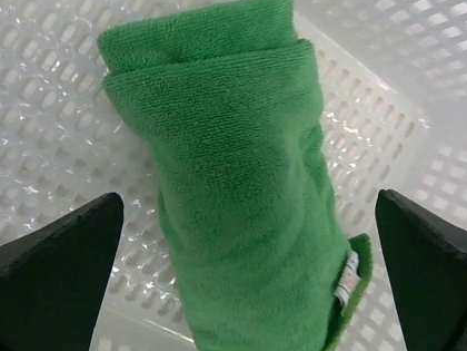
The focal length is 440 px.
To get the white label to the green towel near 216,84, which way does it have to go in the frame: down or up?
up
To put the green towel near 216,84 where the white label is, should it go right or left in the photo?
right
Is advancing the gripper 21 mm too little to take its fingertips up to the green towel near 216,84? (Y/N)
Y
